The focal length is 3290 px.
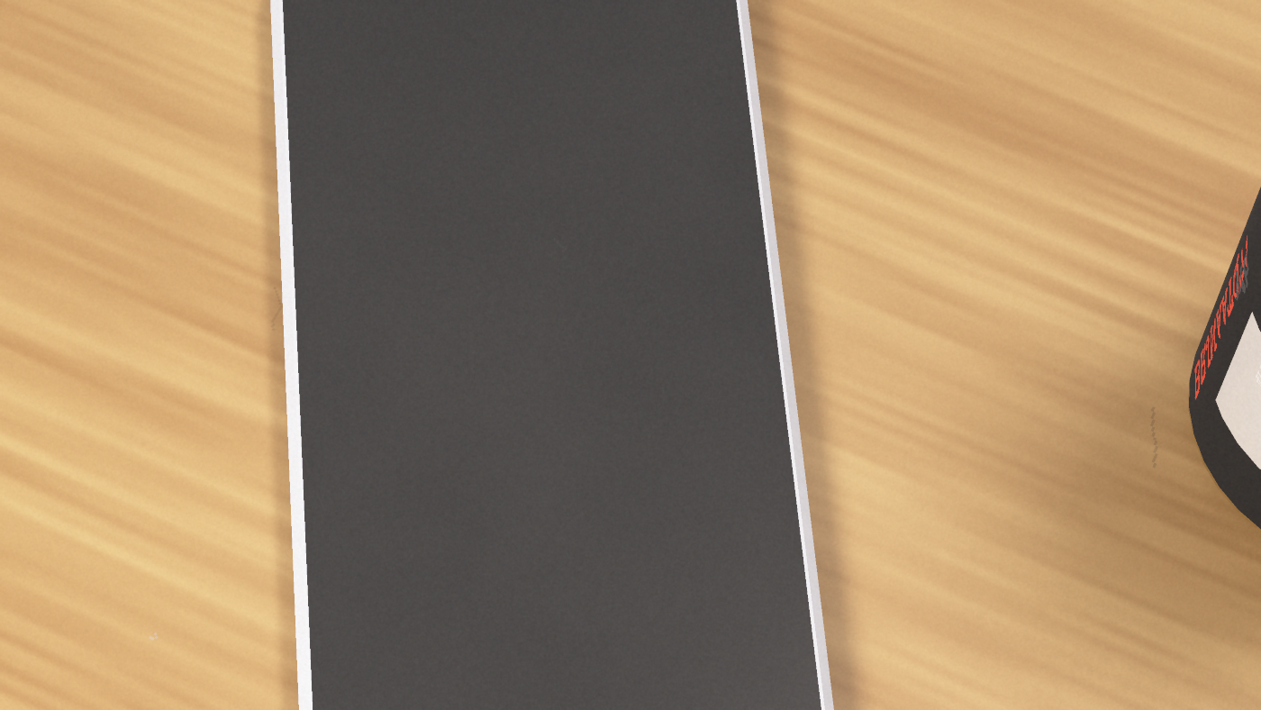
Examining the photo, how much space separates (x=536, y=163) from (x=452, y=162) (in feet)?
0.043

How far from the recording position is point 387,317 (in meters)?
0.498

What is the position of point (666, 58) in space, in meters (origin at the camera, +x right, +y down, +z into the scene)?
(0.006, -0.047, 0.522)

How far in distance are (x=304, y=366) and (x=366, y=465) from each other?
0.063 ft

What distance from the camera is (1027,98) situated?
0.531 m

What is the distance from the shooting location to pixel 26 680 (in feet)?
1.567

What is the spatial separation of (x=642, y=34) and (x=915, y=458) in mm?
82

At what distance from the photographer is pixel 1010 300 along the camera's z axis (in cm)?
51.3

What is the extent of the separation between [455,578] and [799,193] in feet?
0.292

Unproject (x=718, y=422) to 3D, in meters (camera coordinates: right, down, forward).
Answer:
(0.013, 0.010, 0.492)

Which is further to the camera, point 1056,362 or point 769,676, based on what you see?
point 1056,362

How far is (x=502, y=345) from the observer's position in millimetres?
497

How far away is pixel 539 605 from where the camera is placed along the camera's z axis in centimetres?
47.7

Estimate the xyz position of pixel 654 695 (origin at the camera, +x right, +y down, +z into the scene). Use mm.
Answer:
(3, 49, 471)

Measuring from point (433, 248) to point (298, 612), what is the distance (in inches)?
2.48

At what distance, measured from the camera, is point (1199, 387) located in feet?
1.614

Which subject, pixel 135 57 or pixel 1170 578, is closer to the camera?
pixel 1170 578

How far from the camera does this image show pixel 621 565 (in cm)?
48.0

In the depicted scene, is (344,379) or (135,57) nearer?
(344,379)

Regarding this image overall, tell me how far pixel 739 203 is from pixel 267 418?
3.15 inches

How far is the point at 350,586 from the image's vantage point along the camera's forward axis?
0.477 meters
